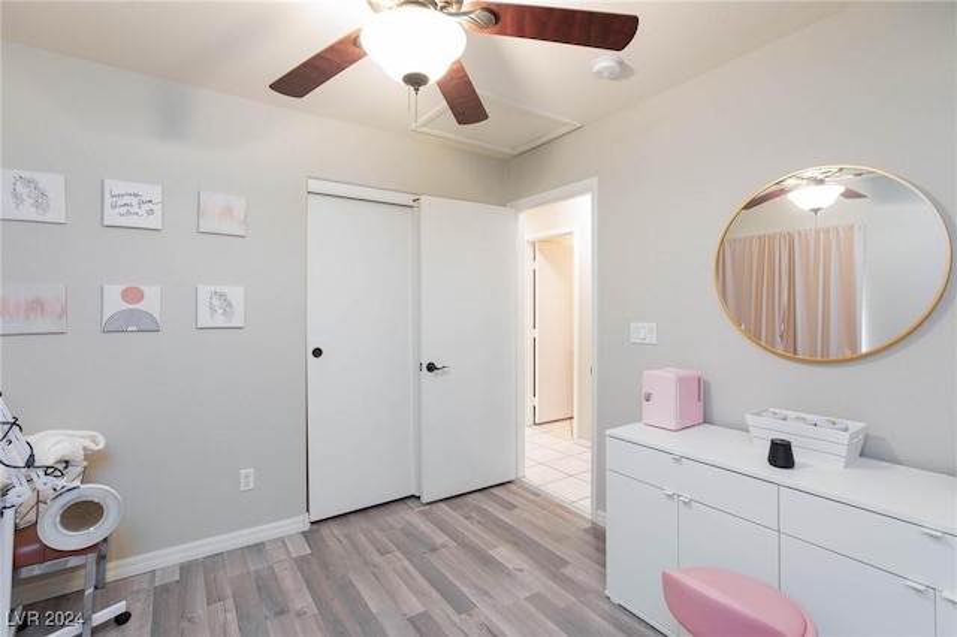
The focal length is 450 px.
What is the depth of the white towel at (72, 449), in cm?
188.1
